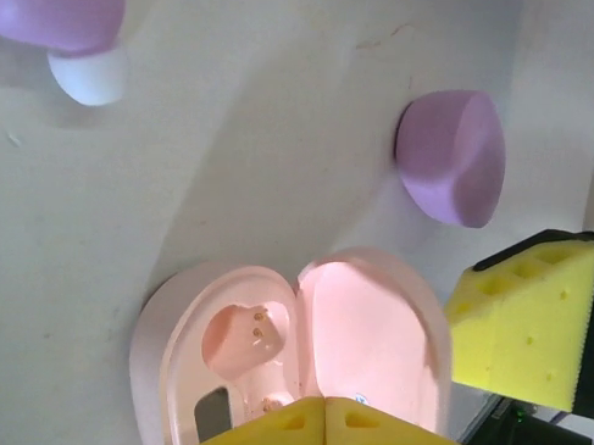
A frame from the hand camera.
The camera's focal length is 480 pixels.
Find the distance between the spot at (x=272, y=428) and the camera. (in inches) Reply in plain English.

Measured from the camera, the spot at (x=272, y=428) is 3 inches away.

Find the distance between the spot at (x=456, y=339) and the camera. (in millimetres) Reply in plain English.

The spot at (x=456, y=339) sits 135 millimetres from the camera.

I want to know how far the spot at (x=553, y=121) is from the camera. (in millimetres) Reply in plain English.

The spot at (x=553, y=121) is at a depth of 343 millimetres.

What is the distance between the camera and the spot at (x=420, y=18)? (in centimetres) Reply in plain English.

The depth of the spot at (x=420, y=18) is 17 centimetres.

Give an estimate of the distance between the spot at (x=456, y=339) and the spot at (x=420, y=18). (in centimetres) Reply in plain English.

The spot at (x=456, y=339) and the spot at (x=420, y=18) are 11 centimetres apart.

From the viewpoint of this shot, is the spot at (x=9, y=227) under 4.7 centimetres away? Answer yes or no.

no

